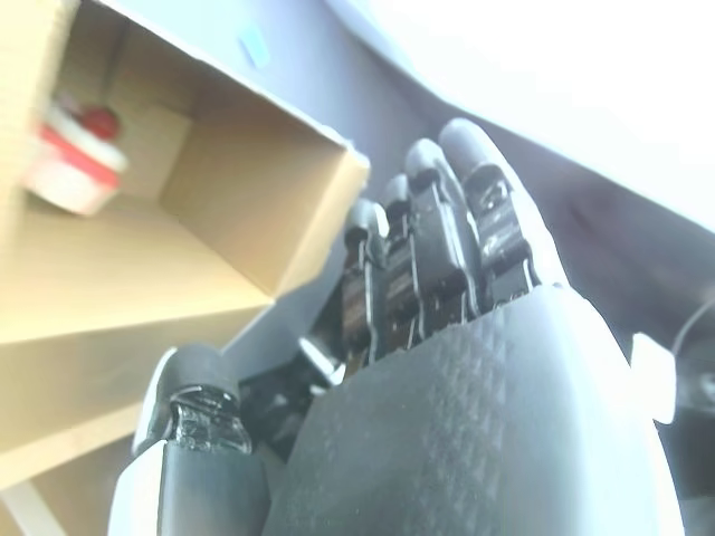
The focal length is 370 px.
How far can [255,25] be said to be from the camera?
331mm

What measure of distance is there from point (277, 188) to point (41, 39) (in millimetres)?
190

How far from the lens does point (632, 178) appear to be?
32.9 cm

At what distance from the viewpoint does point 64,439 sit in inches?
9.99

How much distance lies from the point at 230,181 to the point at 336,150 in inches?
4.10

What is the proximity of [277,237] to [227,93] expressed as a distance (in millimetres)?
134

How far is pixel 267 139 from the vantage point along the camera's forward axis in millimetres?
298

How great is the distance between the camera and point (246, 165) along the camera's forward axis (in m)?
0.307

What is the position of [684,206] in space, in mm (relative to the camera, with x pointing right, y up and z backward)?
(260, 68, -313)

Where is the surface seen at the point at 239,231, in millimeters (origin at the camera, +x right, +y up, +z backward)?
(-122, 46, -313)

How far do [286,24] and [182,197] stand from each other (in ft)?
0.643

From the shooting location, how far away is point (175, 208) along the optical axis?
34.0 centimetres

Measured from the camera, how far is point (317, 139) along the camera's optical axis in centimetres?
28.1

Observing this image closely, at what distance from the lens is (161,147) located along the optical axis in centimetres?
32.5

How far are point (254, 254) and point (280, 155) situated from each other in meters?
0.083

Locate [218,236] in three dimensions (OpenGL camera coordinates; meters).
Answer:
(-0.143, 0.043, -0.322)

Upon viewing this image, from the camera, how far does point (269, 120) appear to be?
0.973 feet
